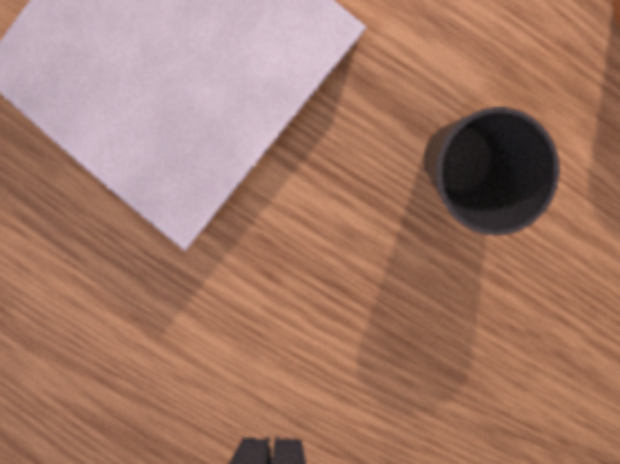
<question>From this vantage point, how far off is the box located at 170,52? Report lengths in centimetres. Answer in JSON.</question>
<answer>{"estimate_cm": 40.7}</answer>
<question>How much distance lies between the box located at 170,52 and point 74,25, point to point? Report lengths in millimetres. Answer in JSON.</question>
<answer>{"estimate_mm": 66}</answer>
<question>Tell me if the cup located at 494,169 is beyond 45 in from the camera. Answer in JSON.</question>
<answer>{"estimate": false}</answer>
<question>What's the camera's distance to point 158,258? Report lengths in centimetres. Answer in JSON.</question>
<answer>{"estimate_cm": 48.7}</answer>
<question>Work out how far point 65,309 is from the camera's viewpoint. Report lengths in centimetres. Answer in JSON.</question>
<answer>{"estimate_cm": 49.4}</answer>
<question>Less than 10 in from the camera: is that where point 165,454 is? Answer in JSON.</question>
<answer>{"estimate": false}</answer>
